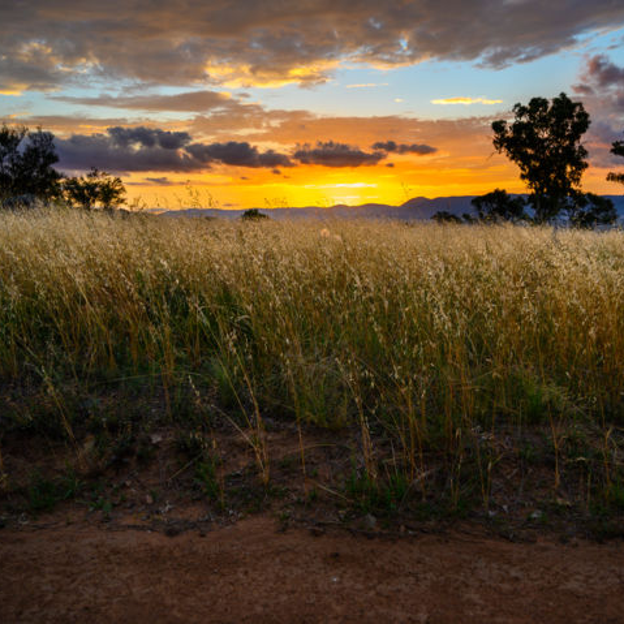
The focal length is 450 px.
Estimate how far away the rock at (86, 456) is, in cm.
316.6
